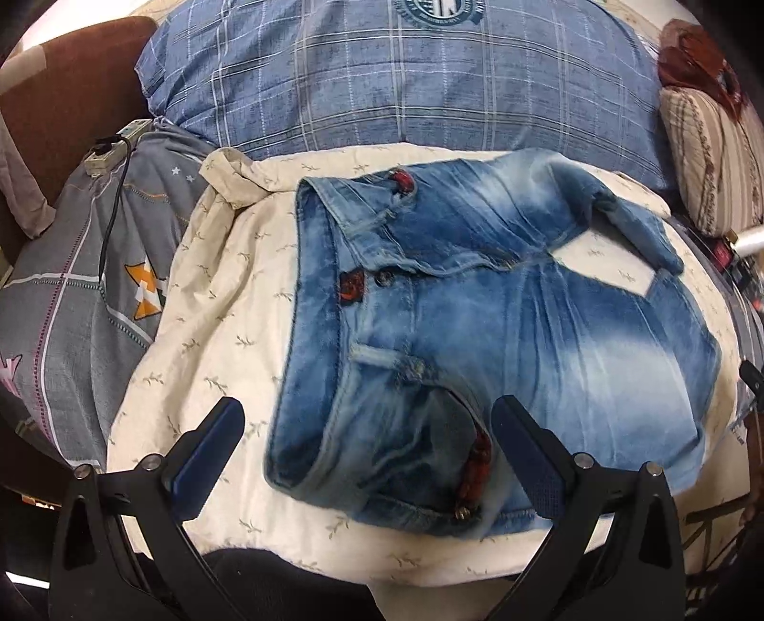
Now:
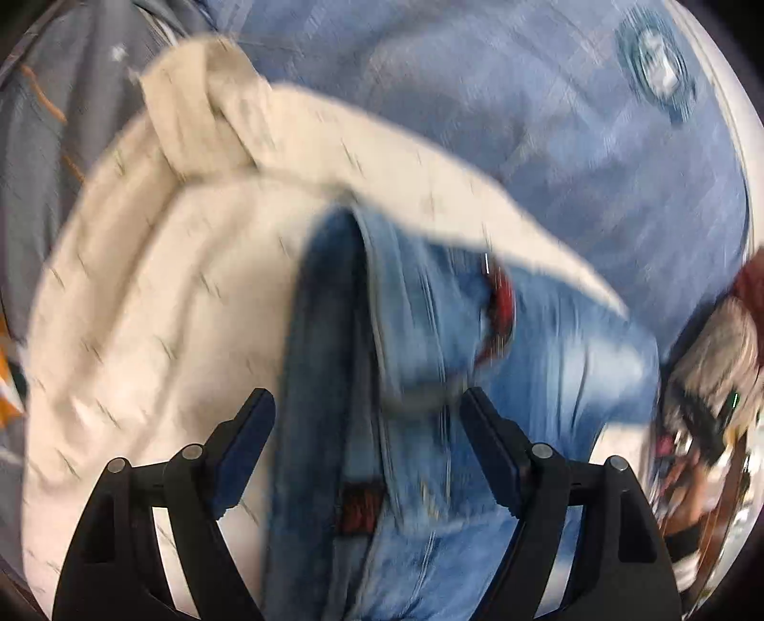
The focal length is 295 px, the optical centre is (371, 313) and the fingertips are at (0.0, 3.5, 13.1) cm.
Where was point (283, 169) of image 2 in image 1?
[281, 188]
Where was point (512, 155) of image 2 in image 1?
[397, 122]
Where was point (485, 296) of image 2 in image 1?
[394, 184]
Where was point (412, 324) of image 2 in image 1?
[346, 201]
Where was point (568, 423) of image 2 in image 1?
[515, 216]
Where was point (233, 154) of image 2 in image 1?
[256, 191]
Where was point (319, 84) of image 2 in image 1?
[285, 151]
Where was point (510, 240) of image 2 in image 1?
[418, 161]
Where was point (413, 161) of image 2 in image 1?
[340, 153]
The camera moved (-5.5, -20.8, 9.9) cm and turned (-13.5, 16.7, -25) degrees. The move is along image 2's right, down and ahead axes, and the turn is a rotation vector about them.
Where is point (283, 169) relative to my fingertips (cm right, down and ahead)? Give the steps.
Match in image 1: (281, 188)
Lens distortion: too large to triangulate
Depth by eye ≈ 17.4 cm
Right of the camera ≈ -5.9 cm
Down from the camera ≈ -9.6 cm
From the fingertips = (right, down, depth) - fingertips = (-5.9, -9.6, 17.4) - (0.0, 3.5, 13.1) = (-5.9, -13.1, 4.3) cm
Between the fingers? no
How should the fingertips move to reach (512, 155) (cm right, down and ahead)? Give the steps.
Match in image 1: (397, 122)
Lens distortion: too large to triangulate
Depth by eye ≈ 23.7 cm
Right of the camera ≈ 14.0 cm
Down from the camera ≈ -15.7 cm
From the fingertips = (right, down, depth) - fingertips = (14.0, -15.7, 23.7) - (0.0, 3.5, 13.1) = (14.0, -19.2, 10.6) cm
Between the fingers? no
